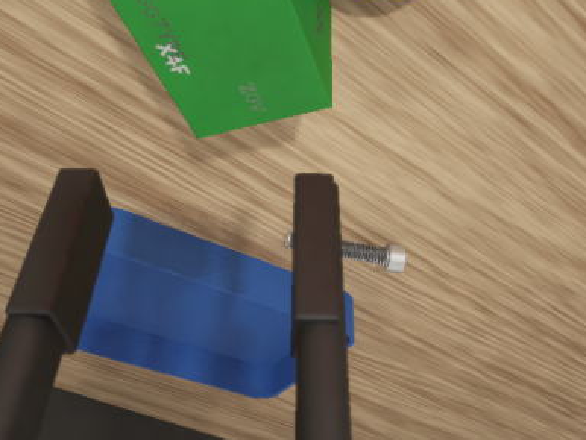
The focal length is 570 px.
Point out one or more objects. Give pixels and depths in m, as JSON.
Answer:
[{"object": "tray", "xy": [193, 313], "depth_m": 0.467}, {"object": "bolt", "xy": [374, 254], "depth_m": 0.378}]

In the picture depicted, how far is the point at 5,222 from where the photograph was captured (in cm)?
38.8

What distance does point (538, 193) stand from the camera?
341 millimetres

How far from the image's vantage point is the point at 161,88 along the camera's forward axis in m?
0.291

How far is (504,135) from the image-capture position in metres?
0.306
